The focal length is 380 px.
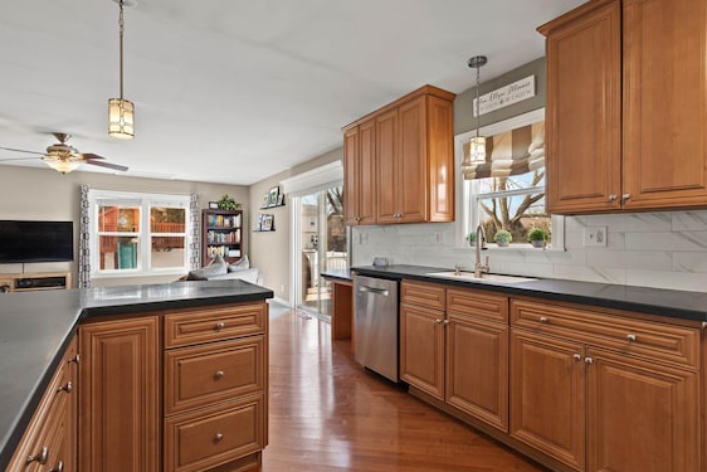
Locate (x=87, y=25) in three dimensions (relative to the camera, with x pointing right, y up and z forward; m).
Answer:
(-1.57, 1.24, 2.34)

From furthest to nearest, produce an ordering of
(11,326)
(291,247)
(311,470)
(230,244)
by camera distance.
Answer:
(230,244)
(291,247)
(311,470)
(11,326)

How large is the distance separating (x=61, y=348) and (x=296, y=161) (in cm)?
528

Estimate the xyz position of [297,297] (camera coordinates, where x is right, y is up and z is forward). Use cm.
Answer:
(-95, -106, 657)

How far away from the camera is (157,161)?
20.3ft

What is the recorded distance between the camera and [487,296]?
226 centimetres

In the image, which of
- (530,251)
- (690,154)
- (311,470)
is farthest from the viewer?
(530,251)

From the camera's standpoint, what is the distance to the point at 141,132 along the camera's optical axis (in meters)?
4.57

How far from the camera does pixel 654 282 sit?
204 cm

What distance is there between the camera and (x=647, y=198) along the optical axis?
71.1 inches

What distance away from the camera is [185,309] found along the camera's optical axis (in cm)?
181

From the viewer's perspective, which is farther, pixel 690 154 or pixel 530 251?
pixel 530 251

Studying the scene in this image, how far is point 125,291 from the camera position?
2.06 metres

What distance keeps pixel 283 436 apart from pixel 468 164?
2297 millimetres

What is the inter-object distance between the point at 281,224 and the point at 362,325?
4037mm

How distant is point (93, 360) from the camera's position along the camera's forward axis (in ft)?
5.27

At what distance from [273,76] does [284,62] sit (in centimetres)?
27

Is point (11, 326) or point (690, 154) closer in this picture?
point (11, 326)

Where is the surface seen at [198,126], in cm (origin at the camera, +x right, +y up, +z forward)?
(-172, 122, 434)

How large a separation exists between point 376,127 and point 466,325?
216 centimetres

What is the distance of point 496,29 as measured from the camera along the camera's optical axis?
231 cm

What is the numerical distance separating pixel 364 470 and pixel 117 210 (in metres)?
7.45

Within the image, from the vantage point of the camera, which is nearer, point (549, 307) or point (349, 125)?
point (549, 307)
